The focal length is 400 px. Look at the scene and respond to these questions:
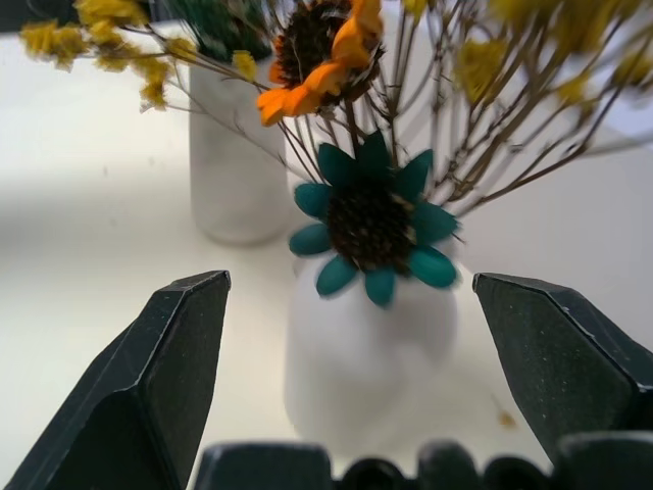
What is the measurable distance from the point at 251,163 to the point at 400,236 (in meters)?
0.178

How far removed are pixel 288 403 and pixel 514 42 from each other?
210 mm

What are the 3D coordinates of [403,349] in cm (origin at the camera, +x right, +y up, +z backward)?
(3.3, -4.3, -16.1)

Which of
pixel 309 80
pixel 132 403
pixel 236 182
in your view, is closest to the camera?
pixel 132 403

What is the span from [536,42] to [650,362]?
9.1cm

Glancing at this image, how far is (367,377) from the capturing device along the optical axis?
17.1 cm

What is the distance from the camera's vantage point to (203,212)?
0.324 metres

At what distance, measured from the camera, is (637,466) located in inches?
1.91

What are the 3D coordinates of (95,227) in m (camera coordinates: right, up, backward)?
(-0.180, 0.013, -0.320)

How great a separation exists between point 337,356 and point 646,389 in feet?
0.414

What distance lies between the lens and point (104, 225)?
323 mm

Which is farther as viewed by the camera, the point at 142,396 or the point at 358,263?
the point at 358,263

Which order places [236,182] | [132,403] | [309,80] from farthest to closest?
[236,182], [309,80], [132,403]

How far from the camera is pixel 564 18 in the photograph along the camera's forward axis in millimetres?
104

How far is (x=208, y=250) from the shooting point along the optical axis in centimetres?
31.9

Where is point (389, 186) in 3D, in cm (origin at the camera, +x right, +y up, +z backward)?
(2.1, 1.8, -12.4)

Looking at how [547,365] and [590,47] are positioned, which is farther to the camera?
[590,47]

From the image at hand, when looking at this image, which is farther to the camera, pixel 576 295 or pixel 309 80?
pixel 309 80

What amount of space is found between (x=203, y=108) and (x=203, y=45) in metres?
0.037

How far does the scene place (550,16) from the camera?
105 mm

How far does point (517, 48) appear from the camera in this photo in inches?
4.47

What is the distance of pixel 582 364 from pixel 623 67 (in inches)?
3.75

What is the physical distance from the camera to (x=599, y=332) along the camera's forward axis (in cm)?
6.7
